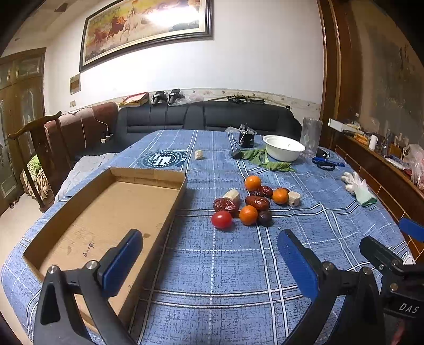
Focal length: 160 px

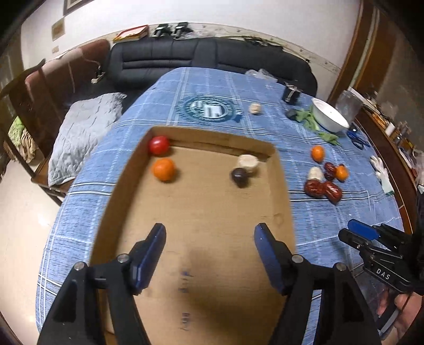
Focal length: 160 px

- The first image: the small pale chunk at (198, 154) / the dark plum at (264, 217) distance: 0.28 meters
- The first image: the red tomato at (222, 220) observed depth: 0.24 meters
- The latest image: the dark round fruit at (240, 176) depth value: 0.21 meters
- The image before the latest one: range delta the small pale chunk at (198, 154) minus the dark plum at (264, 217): 0.21 meters
